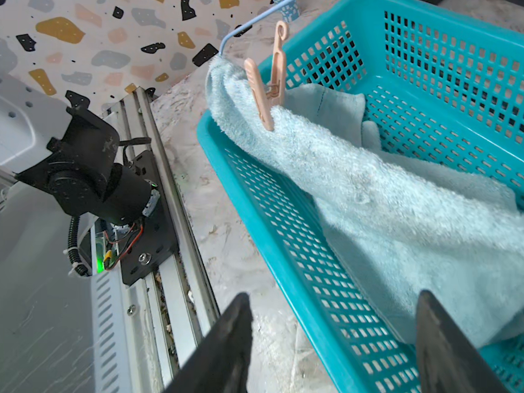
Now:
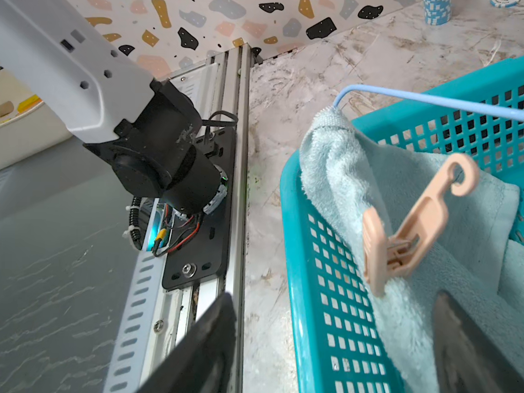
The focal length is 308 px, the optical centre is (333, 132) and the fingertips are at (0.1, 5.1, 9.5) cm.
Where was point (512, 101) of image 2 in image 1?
[334, 39]
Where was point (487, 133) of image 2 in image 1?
[329, 64]
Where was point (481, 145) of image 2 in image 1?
[329, 74]
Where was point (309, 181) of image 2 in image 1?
[218, 109]
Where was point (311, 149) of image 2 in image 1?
[213, 84]
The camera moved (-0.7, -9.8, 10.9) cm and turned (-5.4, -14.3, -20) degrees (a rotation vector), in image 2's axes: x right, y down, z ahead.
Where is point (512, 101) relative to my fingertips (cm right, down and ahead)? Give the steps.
In image 1: (334, 39)
Lens distortion: small, but non-square pixels can throw off triangulation
Depth ~ 24.9 cm
Right of the camera ~ 14.4 cm
Down from the camera ~ -2.3 cm
Offset = (right, down, depth) - fingertips = (14.4, -2.3, 24.9) - (0.1, 5.1, 9.5) = (14.3, -7.4, 15.4) cm
If I closed now, would that point be between the fingertips? no
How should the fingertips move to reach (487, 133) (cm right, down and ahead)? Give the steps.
In image 1: (329, 64)
Lens distortion: small, but non-square pixels can throw off triangulation
Depth ~ 27.0 cm
Right of the camera = (x - centre x) * depth / focal length = (487 - 333) * 27.0 / 308 = 13.5 cm
Down from the camera = (y - centre y) * depth / focal length = (133 - 132) * 27.0 / 308 = 0.1 cm
Offset = (right, down, depth) - fingertips = (13.5, 0.1, 27.0) - (0.1, 5.1, 9.5) = (13.4, -5.0, 17.5) cm
If I closed now, would that point be between the fingertips? no
